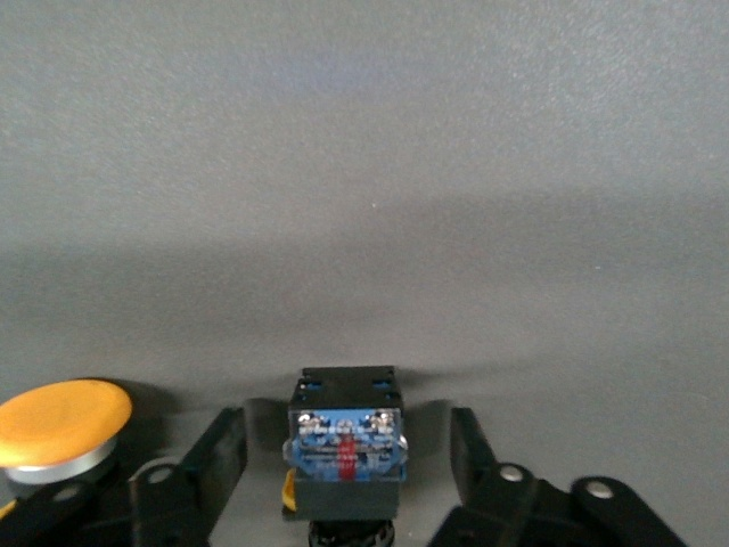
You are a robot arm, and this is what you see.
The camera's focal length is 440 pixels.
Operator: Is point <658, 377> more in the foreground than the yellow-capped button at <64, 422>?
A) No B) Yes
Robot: A
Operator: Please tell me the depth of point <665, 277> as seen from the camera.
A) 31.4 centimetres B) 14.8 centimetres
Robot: B
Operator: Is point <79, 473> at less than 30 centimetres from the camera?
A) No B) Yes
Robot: B
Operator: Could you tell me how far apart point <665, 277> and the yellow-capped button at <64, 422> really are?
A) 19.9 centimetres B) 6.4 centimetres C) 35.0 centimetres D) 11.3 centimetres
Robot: A
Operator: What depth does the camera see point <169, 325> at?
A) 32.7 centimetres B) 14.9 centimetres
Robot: B
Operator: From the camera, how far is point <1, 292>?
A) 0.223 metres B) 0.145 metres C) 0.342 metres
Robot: B
